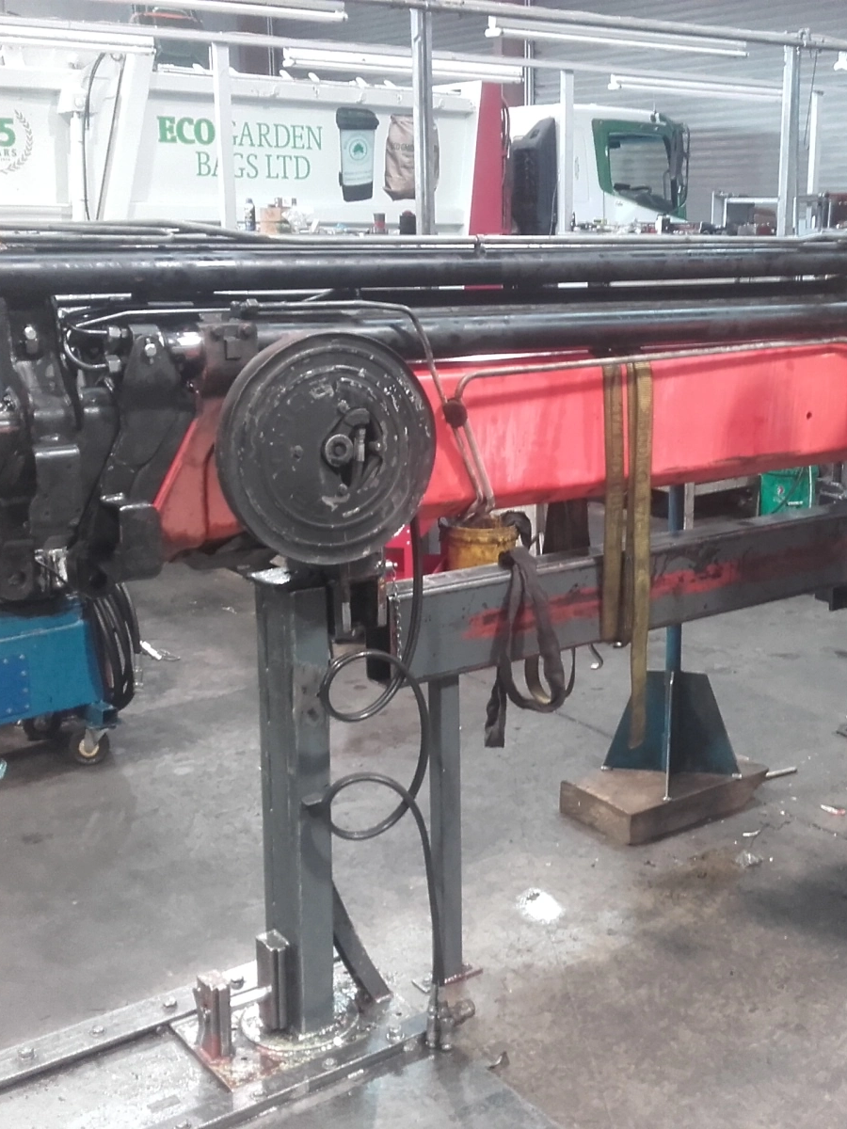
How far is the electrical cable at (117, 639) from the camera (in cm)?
401.5
